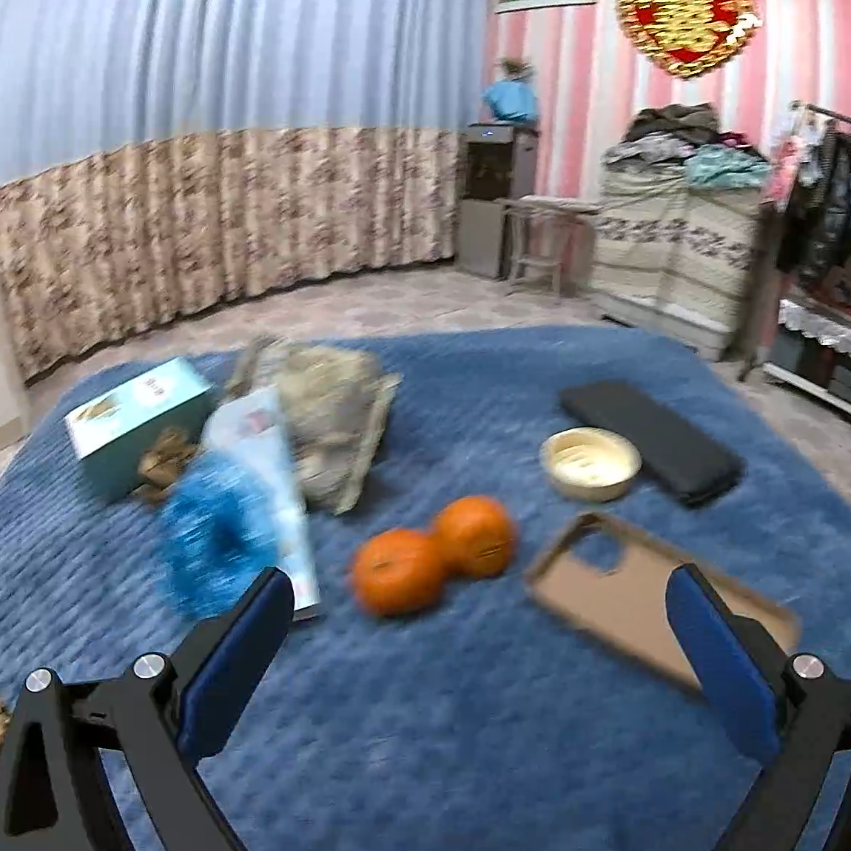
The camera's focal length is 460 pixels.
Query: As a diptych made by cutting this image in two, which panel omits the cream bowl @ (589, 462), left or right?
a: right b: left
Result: b
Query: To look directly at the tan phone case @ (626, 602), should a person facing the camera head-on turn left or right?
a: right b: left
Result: b
